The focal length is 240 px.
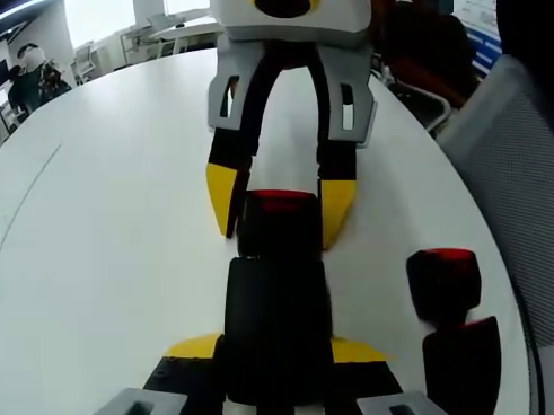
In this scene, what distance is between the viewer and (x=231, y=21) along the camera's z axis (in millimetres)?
97

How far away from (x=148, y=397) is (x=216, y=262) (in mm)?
105

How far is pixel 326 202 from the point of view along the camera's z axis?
5.53 inches

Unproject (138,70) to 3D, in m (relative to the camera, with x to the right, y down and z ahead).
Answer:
(-0.345, -0.356, 0.457)

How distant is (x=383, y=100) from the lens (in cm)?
32.7

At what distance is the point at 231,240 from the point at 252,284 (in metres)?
0.054

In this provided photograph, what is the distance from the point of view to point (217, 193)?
0.477 ft

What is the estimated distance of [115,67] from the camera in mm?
2857

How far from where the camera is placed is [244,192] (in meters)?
0.156

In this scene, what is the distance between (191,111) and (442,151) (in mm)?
341

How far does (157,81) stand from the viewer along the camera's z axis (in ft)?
1.224

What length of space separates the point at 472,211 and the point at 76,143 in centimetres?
51.2

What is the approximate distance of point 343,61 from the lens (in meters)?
0.118

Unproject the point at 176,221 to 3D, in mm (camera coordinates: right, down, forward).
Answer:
(-76, 10, 170)

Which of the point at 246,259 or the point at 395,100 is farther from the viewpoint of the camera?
the point at 395,100

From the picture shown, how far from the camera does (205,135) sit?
240 mm

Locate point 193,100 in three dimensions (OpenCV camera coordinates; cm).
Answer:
(-11.6, -15.2, 29.9)

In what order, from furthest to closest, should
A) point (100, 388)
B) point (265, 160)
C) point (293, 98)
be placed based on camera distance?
1. point (293, 98)
2. point (265, 160)
3. point (100, 388)

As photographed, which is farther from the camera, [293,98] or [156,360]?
[293,98]

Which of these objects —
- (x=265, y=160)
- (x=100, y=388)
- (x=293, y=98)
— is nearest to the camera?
(x=100, y=388)

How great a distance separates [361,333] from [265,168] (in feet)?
0.497

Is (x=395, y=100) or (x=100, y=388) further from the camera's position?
(x=395, y=100)

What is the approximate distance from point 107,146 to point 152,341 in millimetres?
243
